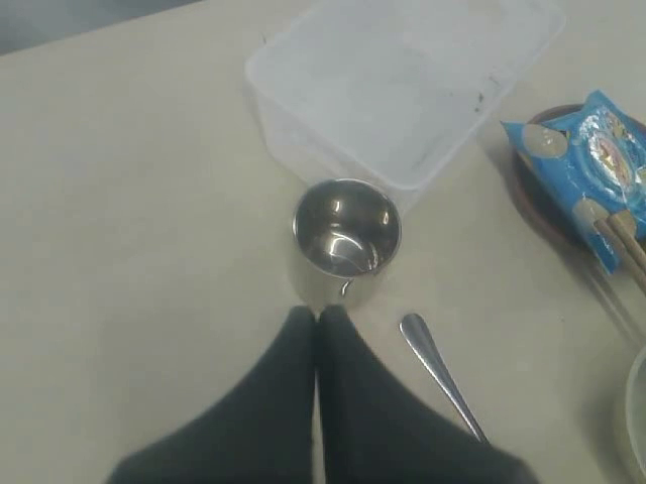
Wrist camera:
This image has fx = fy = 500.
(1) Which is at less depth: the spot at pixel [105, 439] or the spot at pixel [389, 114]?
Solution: The closer one is the spot at pixel [105, 439].
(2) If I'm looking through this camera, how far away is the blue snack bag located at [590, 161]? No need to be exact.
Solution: I'd say 14 inches.
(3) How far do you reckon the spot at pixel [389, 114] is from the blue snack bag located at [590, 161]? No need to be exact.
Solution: About 6 inches, straight-line.
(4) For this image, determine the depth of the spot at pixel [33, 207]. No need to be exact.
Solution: 15 inches.
